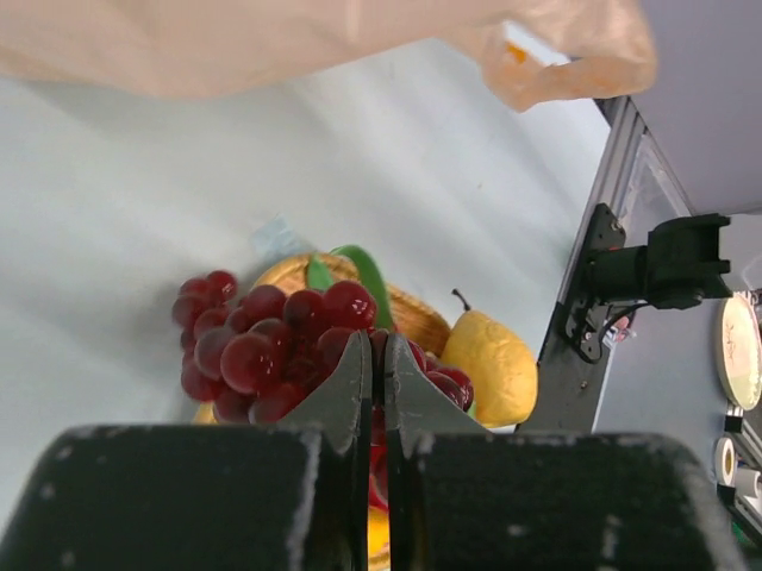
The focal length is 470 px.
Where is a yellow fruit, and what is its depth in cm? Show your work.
Pixel: (482, 347)
Edges: (462, 317), (525, 421)
Size in the image = sqrt((525 - 462)**2 + (421 - 317)**2) = 122 px
Physical size ~ 8.6 cm
Distance = focal length * physical size / size in the image = 470 * 8.6 / 122 = 33.1 cm
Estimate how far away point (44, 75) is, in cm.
24.9
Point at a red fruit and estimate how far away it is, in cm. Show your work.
Pixel: (350, 306)
Edges: (324, 299), (376, 309)
Size in the image = sqrt((376 - 324)**2 + (309 - 299)**2) = 53 px
Physical size ~ 2.1 cm
Distance = focal length * physical size / size in the image = 470 * 2.1 / 53 = 18.6 cm
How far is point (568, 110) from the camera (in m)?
0.585
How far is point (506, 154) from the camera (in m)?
0.495
